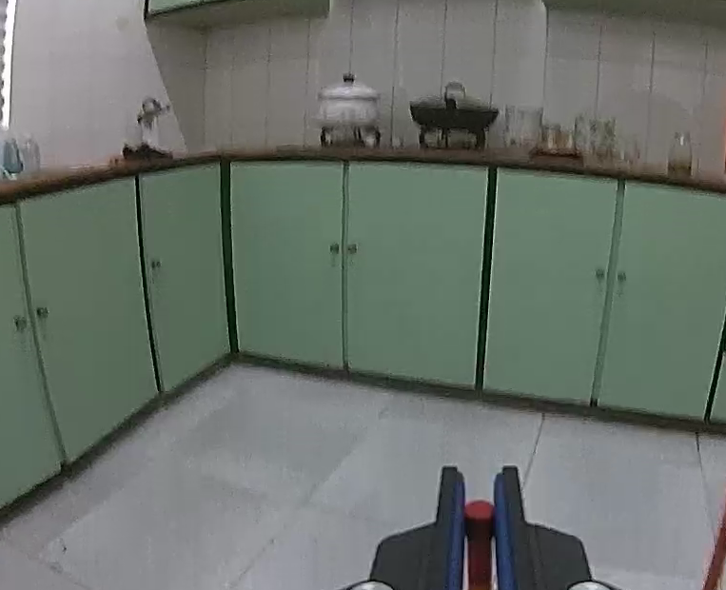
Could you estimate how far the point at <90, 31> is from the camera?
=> Around 190 centimeters.
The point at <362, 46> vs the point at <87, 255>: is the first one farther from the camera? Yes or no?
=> Yes.
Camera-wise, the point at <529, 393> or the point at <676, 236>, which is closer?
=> The point at <676, 236>.
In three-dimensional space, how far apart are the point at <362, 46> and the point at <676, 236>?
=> Around 147 centimeters.
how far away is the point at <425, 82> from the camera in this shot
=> Around 219 centimeters.
